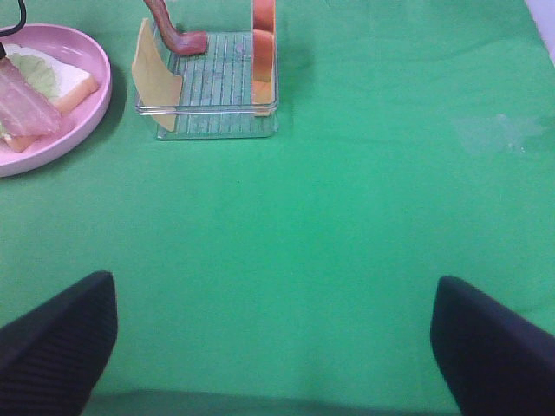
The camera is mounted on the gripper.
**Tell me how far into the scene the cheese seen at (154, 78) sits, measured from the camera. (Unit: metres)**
0.422m

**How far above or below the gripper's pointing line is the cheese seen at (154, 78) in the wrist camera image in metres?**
Up 0.025m

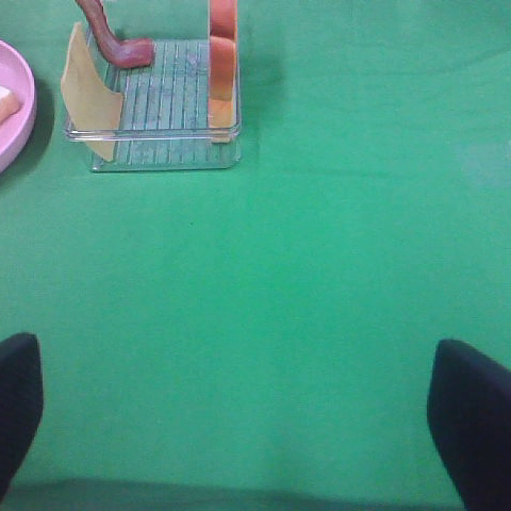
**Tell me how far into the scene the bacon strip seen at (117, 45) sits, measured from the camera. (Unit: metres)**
0.491m

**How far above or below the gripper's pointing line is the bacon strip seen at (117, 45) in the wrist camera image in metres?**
Up 0.061m

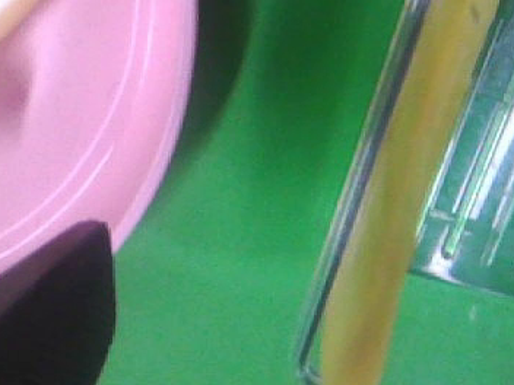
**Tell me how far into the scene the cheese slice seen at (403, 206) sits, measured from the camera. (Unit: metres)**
0.114m

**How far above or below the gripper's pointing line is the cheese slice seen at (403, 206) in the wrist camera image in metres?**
Up 0.015m

